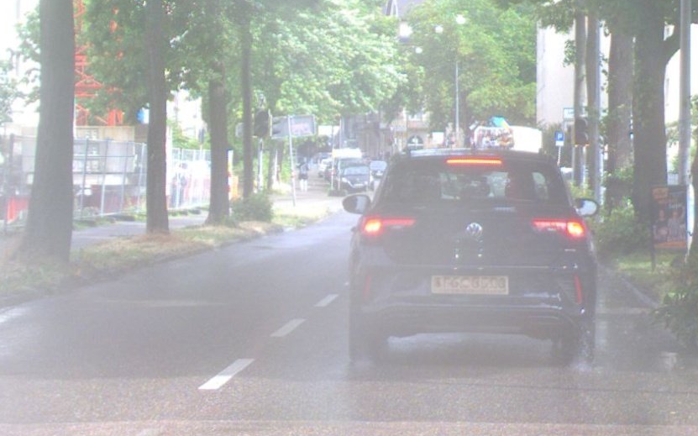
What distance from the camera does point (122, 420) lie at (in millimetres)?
15595

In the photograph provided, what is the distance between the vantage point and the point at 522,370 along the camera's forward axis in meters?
19.7

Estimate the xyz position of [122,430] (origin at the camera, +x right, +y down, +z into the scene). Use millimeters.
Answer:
(-1165, 1085, 14907)

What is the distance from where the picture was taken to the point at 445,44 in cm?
1980

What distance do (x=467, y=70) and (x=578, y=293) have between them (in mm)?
1694

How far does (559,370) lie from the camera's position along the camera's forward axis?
1965cm

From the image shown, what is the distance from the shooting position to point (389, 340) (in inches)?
777

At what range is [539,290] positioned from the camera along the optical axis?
1943cm

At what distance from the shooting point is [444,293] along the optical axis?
19.8 metres

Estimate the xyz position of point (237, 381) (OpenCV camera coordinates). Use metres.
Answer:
(-0.71, 1.04, 18.43)

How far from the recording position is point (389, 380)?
63.7 ft

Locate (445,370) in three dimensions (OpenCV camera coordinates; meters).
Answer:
(0.66, 1.03, 19.56)

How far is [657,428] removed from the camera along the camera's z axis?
19.5 metres
